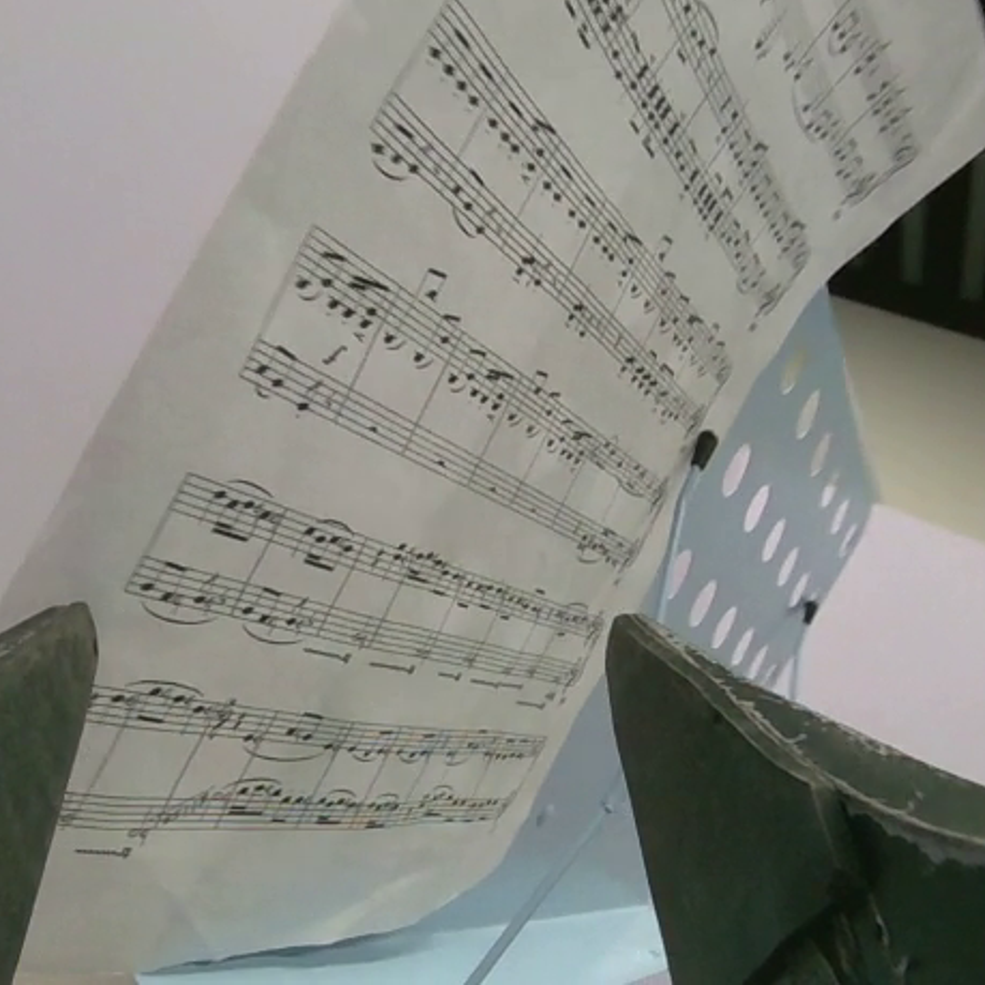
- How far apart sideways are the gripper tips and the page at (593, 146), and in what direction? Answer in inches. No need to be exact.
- right: 2in
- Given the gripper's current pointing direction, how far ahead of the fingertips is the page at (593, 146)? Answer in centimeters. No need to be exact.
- 10cm
